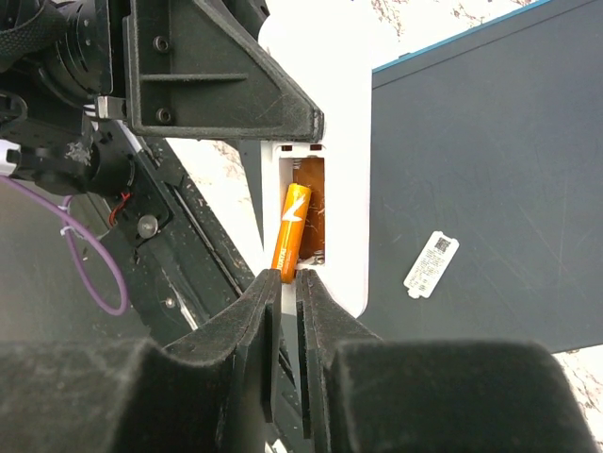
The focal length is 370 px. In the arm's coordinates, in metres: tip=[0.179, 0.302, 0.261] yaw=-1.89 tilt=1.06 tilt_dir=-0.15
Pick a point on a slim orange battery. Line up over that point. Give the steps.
Slim orange battery: pixel (298, 193)
Going straight down, the gripper lands at: (295, 278)
Offset right in the picture ≈ 0.003 m
Offset up in the picture ≈ 0.035 m
Picture right, in the arm's axes = (cos(yaw), sin(yaw)) = (cos(-1.89), sin(-1.89)) = (-0.314, -0.949)
Picture up, in the arm's axes = (-sin(yaw), cos(yaw)) = (0.949, -0.314)
Move = offset right · picture right + offset up · picture up = 0.003 · (-0.314, -0.949) + 0.035 · (0.949, -0.314) = (0.032, -0.014) m
Goal = tip + move = (0.179, 0.302) + (0.032, -0.014) = (0.211, 0.288) m
Distance to move = √(0.032² + (-0.014)²) = 0.035 m
Lined up already (within 0.02 m)? 0.035 ≥ 0.02, so no
